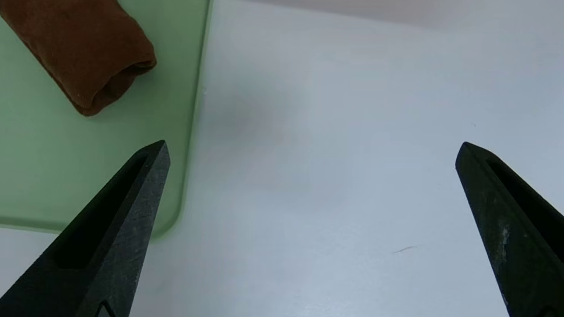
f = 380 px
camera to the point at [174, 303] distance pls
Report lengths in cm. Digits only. 31.3
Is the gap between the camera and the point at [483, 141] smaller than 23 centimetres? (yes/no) No.
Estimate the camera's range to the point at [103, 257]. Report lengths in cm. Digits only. 7.3
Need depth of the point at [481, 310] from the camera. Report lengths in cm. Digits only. 33.6
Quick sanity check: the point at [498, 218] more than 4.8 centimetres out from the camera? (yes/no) Yes.
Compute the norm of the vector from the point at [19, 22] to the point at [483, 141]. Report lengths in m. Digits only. 0.397
